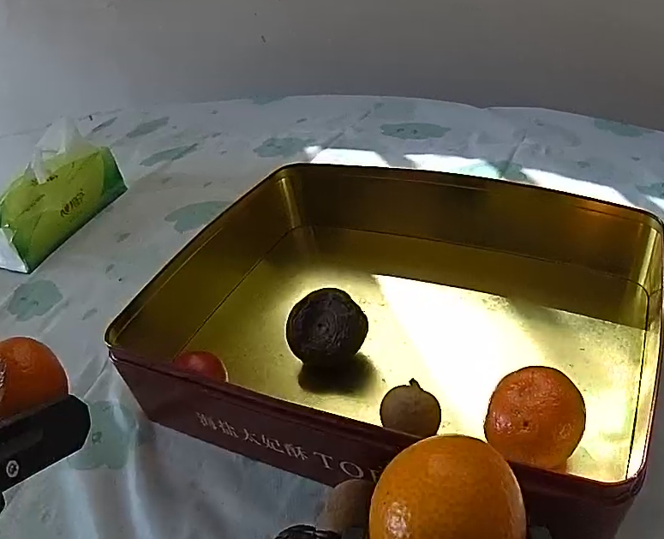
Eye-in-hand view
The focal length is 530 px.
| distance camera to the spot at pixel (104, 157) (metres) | 0.48 |
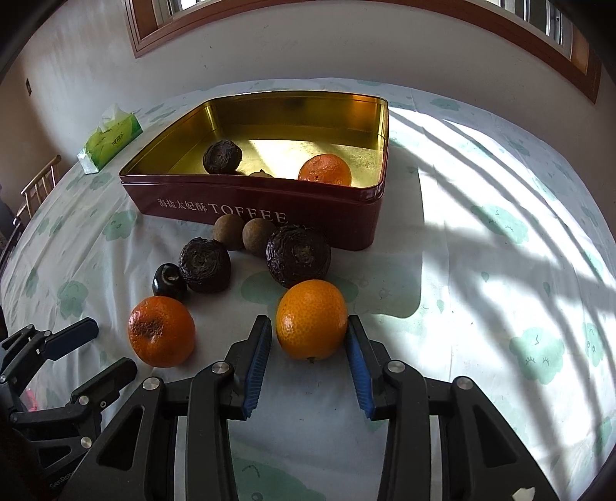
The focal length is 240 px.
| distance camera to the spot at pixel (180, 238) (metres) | 0.17 |
